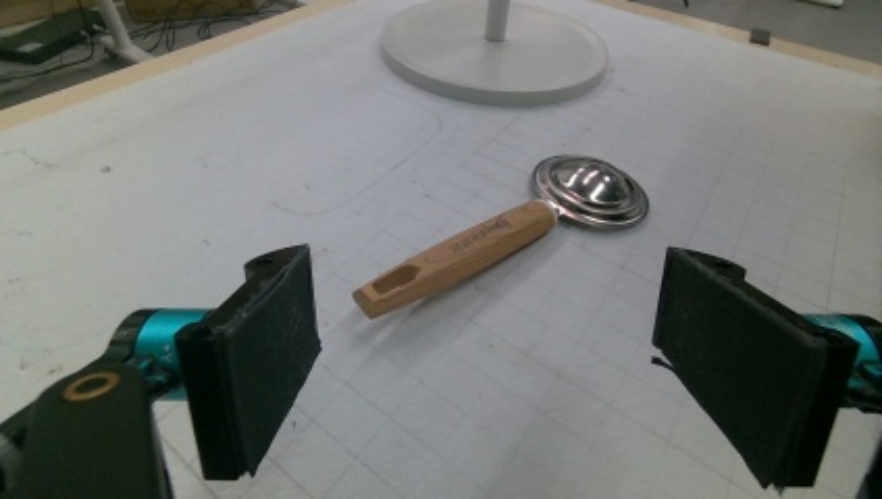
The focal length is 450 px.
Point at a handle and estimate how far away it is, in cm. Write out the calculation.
Location: (435, 269)
Edge pixels: (446, 239), (465, 277)
Size in the image = sqrt((465 - 446)**2 + (277 - 239)**2) = 42 px
Actual size ~ 2.0 cm
Distance from the camera = focal length * actual size / size in the image = 450 * 2.0 / 42 = 21.4 cm
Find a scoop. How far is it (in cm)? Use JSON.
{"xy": [591, 194], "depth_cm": 27.4}
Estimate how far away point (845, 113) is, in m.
0.38
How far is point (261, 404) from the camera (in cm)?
7.4
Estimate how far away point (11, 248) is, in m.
0.23
